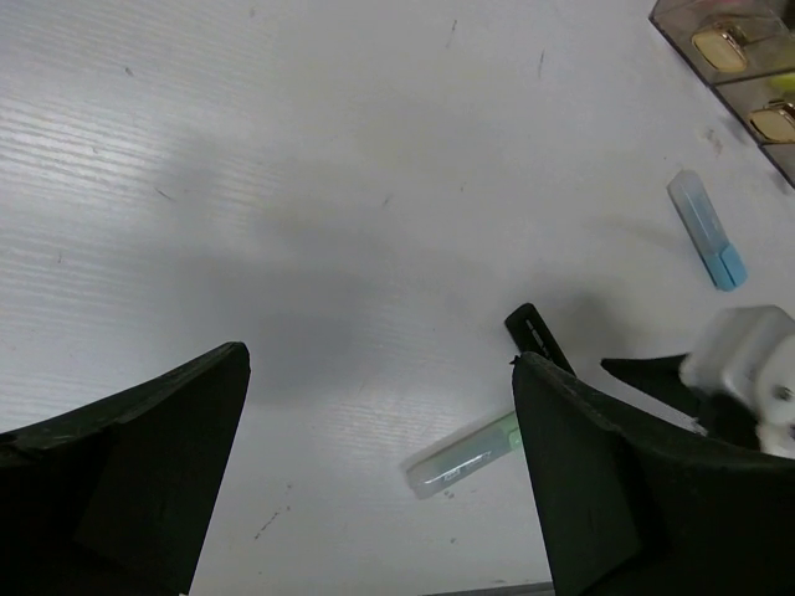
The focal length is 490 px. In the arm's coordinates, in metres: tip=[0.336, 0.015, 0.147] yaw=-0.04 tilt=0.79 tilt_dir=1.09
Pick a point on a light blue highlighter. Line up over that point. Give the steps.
Light blue highlighter: at (722, 260)
Spot straight below the gripper: (291, 290)
Error right in the picture ≈ 0.339 m
Error up in the picture ≈ 0.009 m
Picture right, in the arm's axes = (cos(yaw), sin(yaw)) = (cos(-0.04), sin(-0.04)) = (0.999, -0.040)
Picture up, in the arm's axes = (-sin(yaw), cos(yaw)) = (0.040, 0.999)
Move = error right × picture right + error up × picture up = 0.339 × (0.999, -0.040) + 0.009 × (0.040, 0.999) = (0.339, -0.005) m
Target = tip + move = (0.336, 0.015) + (0.339, -0.005) = (0.675, 0.010) m
Distance to move = √(0.339² + (-0.005)²) = 0.339 m
Already lined up (within 0.02 m)? 0.339 ≥ 0.02, so no
